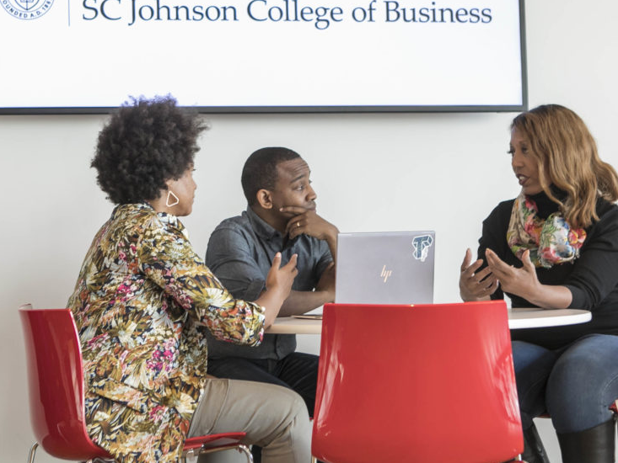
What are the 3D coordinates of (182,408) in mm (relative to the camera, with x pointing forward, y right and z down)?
(2473, -306, 428)

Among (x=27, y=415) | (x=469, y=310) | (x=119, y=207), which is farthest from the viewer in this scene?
(x=27, y=415)

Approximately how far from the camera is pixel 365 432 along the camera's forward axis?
7.01 feet

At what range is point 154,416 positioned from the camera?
242cm

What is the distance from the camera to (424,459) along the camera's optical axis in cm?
211

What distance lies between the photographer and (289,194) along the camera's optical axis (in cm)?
305

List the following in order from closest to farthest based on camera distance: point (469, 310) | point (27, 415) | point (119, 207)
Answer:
point (469, 310) → point (119, 207) → point (27, 415)

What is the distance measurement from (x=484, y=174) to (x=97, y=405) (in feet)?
6.01

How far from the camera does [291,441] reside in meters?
2.61

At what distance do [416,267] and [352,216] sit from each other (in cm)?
112

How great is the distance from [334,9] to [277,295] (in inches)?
54.0

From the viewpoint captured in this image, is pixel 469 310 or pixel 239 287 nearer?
pixel 469 310

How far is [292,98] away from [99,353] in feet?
4.58

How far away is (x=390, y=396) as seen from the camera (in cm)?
211

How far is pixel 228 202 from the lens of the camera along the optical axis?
11.6ft

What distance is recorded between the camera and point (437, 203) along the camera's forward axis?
3.65 metres

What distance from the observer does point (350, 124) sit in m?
3.59

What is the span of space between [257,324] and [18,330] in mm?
1324

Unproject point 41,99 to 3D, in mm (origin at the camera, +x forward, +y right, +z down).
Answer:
(3353, -894, -441)

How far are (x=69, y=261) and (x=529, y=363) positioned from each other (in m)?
1.57

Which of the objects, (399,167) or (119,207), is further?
(399,167)

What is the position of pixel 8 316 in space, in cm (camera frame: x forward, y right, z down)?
(343, -101, 29)

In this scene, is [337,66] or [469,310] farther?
[337,66]
